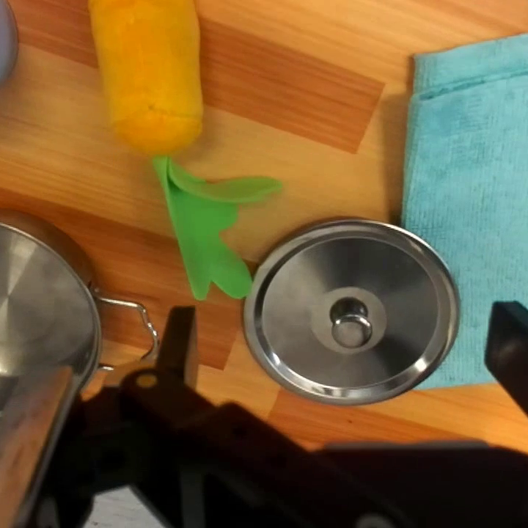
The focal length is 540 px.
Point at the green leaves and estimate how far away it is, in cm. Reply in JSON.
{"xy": [203, 235], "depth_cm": 23.0}
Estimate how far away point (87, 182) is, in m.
0.231
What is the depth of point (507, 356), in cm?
14.6
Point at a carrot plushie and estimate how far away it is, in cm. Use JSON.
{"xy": [150, 81], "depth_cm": 17.9}
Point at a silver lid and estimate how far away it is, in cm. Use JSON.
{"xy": [353, 311], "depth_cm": 24.8}
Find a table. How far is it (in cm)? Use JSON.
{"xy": [291, 52], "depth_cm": 21.0}
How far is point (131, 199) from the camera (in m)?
0.235
